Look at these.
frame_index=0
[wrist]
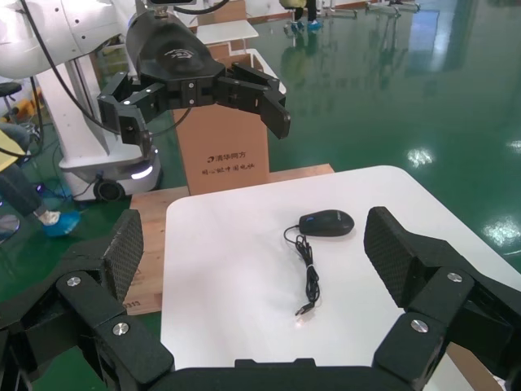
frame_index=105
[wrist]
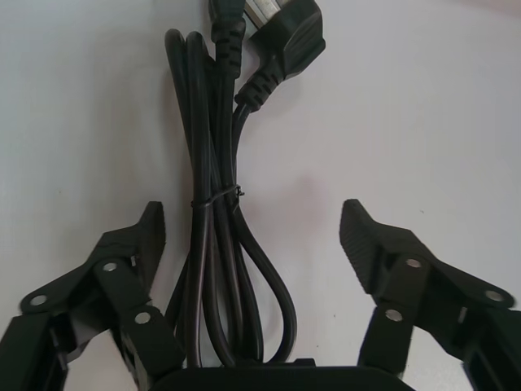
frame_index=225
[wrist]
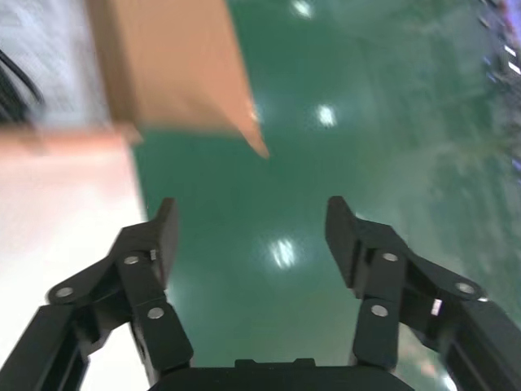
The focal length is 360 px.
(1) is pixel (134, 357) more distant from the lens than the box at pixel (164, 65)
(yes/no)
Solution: No.
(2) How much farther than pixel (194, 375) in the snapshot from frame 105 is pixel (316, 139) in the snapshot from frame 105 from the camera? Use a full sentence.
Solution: From the viewpoint, pixel (316, 139) in the snapshot from frame 105 is farther than pixel (194, 375) in the snapshot from frame 105 by approximately 13 cm.
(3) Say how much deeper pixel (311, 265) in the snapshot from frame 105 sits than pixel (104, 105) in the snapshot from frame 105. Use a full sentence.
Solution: From the camera, pixel (311, 265) in the snapshot from frame 105 is more distant than pixel (104, 105) in the snapshot from frame 105 by 4 cm.
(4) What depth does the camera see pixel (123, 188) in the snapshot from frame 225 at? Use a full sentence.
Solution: The depth of pixel (123, 188) in the snapshot from frame 225 is 37 cm.
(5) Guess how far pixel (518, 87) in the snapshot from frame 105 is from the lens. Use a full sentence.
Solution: The camera sees pixel (518, 87) in the snapshot from frame 105 at a depth of 29 cm.
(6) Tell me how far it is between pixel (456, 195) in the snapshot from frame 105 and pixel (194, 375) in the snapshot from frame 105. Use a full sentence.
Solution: Going straight from pixel (456, 195) in the snapshot from frame 105 to pixel (194, 375) in the snapshot from frame 105 covers 24 cm.
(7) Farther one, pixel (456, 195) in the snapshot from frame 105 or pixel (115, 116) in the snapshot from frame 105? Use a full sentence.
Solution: In terms of distance to the camera, between pixel (456, 195) in the snapshot from frame 105 and pixel (115, 116) in the snapshot from frame 105 the larger belongs to pixel (456, 195) in the snapshot from frame 105.
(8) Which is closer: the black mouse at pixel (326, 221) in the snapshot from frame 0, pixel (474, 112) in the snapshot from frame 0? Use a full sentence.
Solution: Depth-wise, of the black mouse at pixel (326, 221) in the snapshot from frame 0 and pixel (474, 112) in the snapshot from frame 0, the nearer is the black mouse at pixel (326, 221) in the snapshot from frame 0.
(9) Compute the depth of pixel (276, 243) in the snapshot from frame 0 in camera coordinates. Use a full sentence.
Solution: Along the camera's viewing axis, pixel (276, 243) in the snapshot from frame 0 is 67 cm out.
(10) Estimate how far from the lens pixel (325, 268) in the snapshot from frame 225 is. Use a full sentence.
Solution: From the lens, pixel (325, 268) in the snapshot from frame 225 is about 66 cm away.
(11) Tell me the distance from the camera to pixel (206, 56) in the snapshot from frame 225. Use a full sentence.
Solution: As far as I can tell, pixel (206, 56) in the snapshot from frame 225 is 48 cm from the camera.
